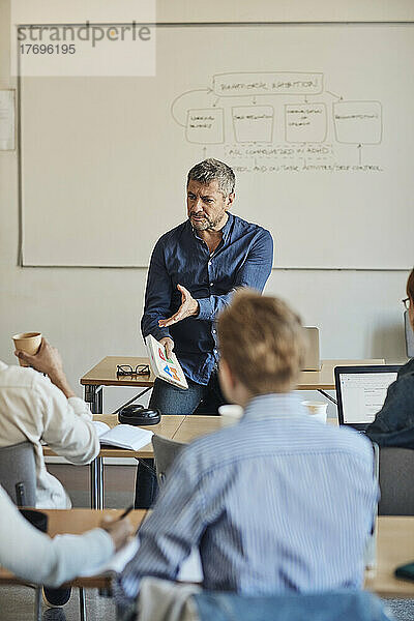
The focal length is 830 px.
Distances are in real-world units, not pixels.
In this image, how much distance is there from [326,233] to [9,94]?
2.11 meters

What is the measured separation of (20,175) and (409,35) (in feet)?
8.15

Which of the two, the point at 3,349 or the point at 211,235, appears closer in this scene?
the point at 211,235

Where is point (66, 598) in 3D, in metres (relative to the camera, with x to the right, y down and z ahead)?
(-0.54, 1.11, 3.19)

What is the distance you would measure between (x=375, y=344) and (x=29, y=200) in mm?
2305

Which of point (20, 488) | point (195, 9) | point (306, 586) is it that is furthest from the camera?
point (195, 9)

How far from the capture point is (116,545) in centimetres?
167

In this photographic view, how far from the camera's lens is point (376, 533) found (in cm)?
193

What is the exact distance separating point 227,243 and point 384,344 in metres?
1.74

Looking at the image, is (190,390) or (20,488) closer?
(20,488)

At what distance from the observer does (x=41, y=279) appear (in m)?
5.17

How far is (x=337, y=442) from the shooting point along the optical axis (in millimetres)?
1438

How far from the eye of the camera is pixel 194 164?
5.00 m

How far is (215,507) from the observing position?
54.5 inches

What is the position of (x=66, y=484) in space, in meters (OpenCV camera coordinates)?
(-0.81, 1.01, 4.79)

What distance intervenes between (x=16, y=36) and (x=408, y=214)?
2605 millimetres

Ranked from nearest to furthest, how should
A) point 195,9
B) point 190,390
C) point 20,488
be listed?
point 20,488, point 190,390, point 195,9

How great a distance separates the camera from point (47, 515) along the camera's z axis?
193 cm

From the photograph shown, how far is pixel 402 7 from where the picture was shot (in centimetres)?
486

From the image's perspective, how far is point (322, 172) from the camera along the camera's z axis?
4957mm

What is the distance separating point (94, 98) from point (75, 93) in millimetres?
126

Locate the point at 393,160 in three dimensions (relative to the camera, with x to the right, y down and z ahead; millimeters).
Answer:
(1116, -893, 4945)

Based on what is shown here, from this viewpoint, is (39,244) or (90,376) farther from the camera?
(39,244)
